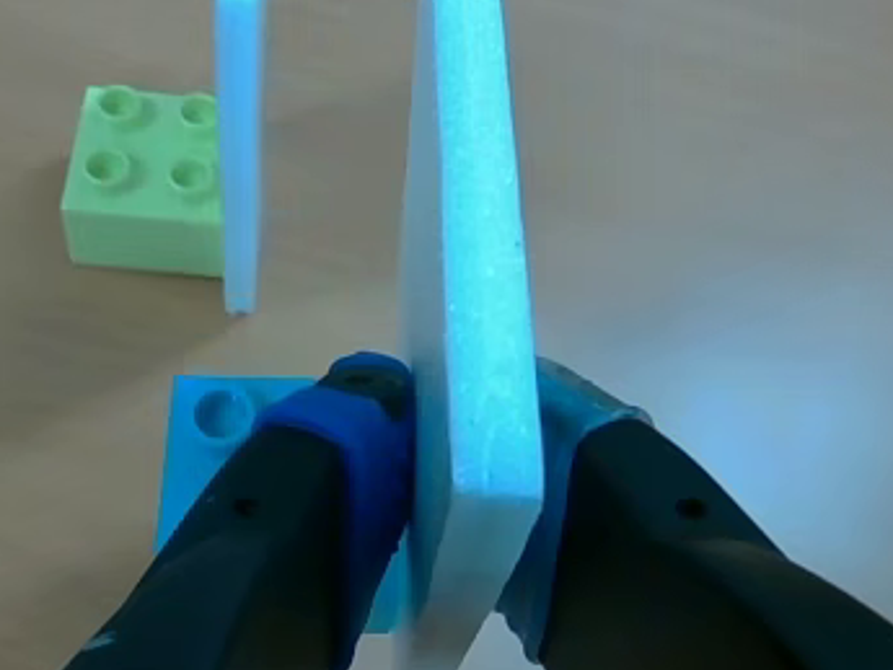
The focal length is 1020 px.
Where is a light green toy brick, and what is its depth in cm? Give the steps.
Pixel: (138, 197)
Edge pixels: (139, 267), (155, 94)
Size in the image = sqrt((155 - 139)**2 + (267 - 94)**2) = 174 px
Actual size ~ 3.4 cm
Depth = focal length * actual size / size in the image = 1020 * 3.4 / 174 = 19.9 cm
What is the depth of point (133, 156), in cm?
19.3
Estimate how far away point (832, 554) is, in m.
0.20
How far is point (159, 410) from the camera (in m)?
0.19
